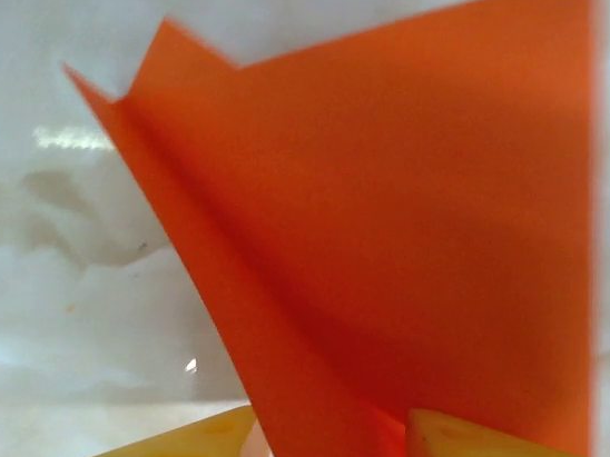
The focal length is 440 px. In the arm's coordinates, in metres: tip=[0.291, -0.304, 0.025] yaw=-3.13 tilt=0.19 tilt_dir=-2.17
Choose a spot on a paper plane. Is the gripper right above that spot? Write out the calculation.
Paper plane: pixel (431, 220)
Spot straight below the gripper: (337, 424)
Offset right in the picture ≈ 0.019 m
Offset up in the picture ≈ 0.043 m
Picture right, in the arm's axes = (cos(yaw), sin(yaw)) = (cos(-3.13), sin(-3.13)) = (-1.000, -0.012)
Picture up, in the arm's axes = (-sin(yaw), cos(yaw)) = (0.012, -1.000)
Move = offset right · picture right + offset up · picture up = 0.019 · (-1.000, -0.012) + 0.043 · (0.012, -1.000) = (-0.018, -0.043) m
Target = tip + move = (0.291, -0.304) + (-0.018, -0.043) = (0.273, -0.347) m
Length of the move = √((-0.018)² + (-0.043)²) = 0.047 m
Lined up (within 0.02 m)? 0.047 ≥ 0.02, so no
